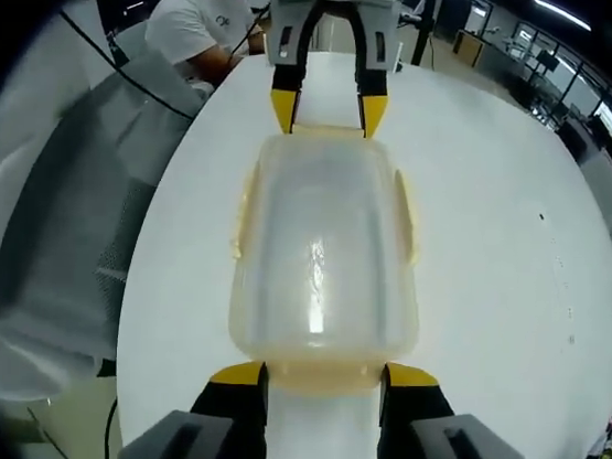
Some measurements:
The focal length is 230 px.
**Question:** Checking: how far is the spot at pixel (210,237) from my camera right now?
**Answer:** 0.227 metres or so.

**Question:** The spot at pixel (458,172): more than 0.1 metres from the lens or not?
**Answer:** yep

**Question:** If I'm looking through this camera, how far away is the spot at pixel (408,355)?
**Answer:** Approximately 0.165 metres.

